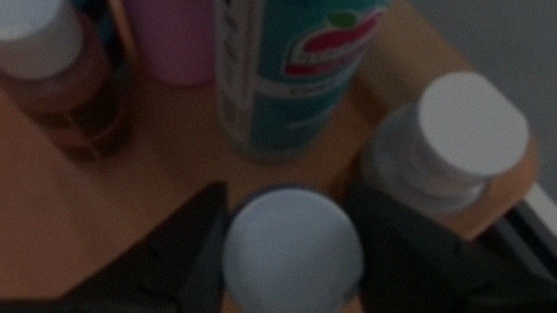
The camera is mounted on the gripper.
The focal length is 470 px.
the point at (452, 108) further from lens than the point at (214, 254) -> yes
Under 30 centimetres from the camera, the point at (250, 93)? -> yes
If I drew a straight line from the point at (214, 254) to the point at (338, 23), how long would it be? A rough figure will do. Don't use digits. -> six centimetres
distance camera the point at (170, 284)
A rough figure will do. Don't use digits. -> six centimetres
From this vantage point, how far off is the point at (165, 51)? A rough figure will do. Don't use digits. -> nineteen centimetres
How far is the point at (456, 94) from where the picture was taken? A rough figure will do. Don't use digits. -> eleven centimetres
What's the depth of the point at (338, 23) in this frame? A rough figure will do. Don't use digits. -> eleven centimetres
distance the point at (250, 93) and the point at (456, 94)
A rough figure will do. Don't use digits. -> six centimetres
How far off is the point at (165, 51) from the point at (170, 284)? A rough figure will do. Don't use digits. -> fourteen centimetres
